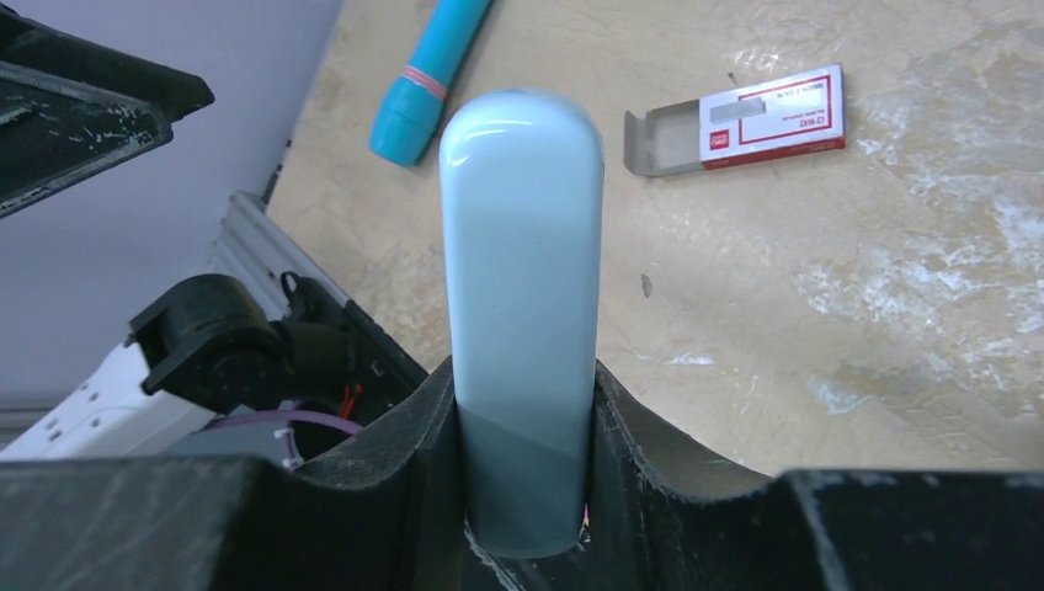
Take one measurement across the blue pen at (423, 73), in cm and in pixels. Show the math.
Actual span ≈ 3.4 cm
Opposite edges: (406, 65), (448, 85)
Apparent span = √((448 − 406)² + (85 − 65)²) = 47 px
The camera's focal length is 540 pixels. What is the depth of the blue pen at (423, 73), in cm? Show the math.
Distance = focal length × actual span ÷ apparent span = 540 × 3.4 ÷ 47 = 39.1 cm
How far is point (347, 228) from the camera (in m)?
0.49
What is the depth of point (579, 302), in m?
0.10
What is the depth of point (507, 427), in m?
0.10
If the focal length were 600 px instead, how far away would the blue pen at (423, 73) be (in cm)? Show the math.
Distance = focal length × actual span ÷ apparent span = 600 × 3.4 ÷ 47 = 43.4 cm
